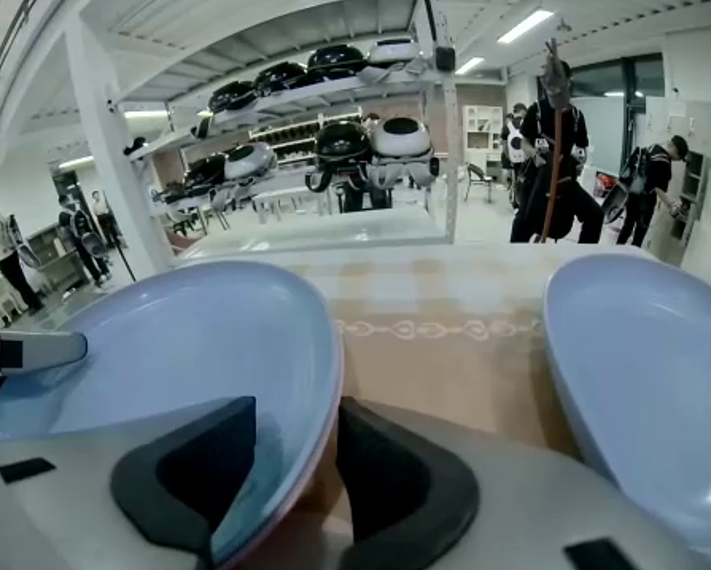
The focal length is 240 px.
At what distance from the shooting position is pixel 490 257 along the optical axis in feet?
0.823

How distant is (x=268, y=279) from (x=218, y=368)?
6.6cm

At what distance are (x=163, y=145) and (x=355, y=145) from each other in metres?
1.135

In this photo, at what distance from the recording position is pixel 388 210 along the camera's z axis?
1747 millimetres

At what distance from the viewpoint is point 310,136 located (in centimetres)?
521.1

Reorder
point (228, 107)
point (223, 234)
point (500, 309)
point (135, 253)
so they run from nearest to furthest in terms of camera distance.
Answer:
point (500, 309)
point (228, 107)
point (135, 253)
point (223, 234)

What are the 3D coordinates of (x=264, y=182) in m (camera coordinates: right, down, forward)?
(-0.471, -0.561, 1.172)

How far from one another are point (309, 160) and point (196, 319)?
626.8 centimetres

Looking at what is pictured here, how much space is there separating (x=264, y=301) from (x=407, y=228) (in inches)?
52.69

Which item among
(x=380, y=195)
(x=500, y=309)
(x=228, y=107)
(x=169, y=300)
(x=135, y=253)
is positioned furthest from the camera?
(x=380, y=195)

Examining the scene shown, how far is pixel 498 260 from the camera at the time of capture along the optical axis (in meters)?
0.244

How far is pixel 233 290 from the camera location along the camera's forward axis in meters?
0.154

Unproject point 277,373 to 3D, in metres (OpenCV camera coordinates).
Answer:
(-0.041, 0.049, 0.123)

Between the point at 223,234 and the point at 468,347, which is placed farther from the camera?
the point at 223,234

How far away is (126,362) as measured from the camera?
0.116 metres

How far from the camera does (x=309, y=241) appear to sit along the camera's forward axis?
1.401 meters

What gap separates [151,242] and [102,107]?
102.9 centimetres

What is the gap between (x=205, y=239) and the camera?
1.818 metres

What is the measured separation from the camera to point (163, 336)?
13.6 cm

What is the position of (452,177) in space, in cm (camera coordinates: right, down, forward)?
(45.8, -48.2, 105.6)

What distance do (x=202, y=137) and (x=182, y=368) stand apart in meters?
1.338

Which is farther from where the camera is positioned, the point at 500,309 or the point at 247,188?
the point at 247,188

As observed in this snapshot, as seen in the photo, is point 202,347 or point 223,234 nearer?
point 202,347
